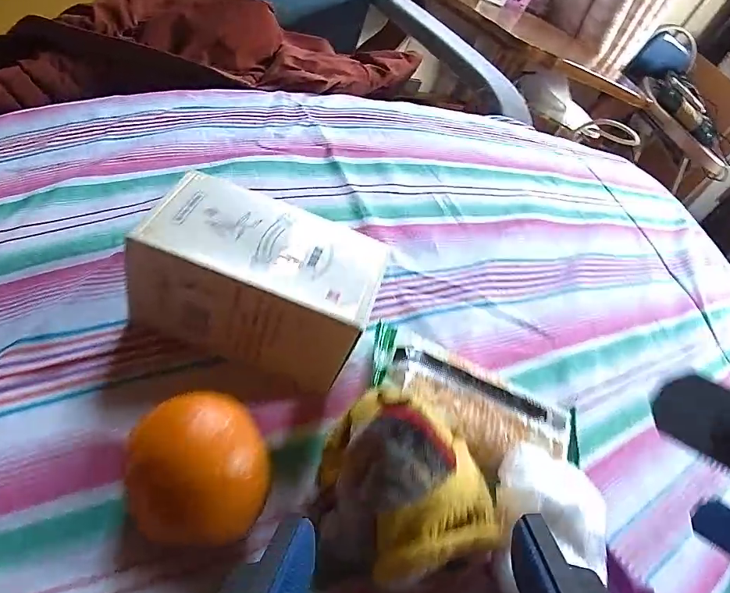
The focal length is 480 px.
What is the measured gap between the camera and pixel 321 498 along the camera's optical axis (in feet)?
0.524

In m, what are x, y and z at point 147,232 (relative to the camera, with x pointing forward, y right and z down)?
(0.168, -0.082, -0.027)

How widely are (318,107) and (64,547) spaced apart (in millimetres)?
345

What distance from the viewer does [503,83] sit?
63.9cm

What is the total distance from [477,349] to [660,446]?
0.466 feet

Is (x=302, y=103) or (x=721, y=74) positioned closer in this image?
(x=302, y=103)

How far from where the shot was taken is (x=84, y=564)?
12.5 cm

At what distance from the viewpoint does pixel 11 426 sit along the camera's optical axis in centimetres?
14.7

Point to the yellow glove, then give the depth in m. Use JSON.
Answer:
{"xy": [423, 507], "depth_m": 0.138}

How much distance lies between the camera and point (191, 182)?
0.193m

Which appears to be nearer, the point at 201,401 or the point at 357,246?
the point at 201,401

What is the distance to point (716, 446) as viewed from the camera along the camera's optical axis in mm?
84

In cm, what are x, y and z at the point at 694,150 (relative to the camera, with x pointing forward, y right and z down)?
(135.5, 111.7, -58.1)

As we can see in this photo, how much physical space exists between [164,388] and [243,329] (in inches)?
1.64

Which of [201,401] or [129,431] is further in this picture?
[129,431]

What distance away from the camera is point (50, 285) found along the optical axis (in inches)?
7.57

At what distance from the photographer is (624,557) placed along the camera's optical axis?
0.191 meters

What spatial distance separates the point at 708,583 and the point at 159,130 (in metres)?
0.450
